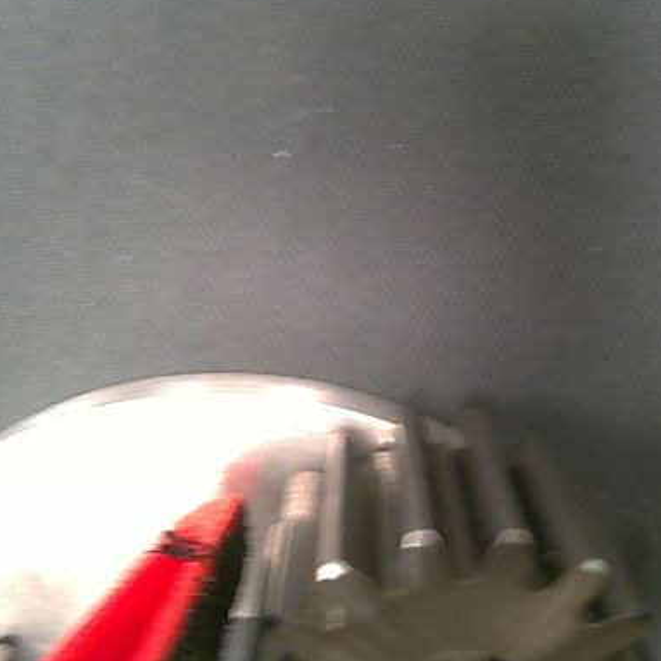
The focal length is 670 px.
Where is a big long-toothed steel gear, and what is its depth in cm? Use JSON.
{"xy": [449, 618], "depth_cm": 7.5}
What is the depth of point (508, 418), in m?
0.11
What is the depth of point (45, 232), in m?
0.09
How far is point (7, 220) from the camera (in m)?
0.09
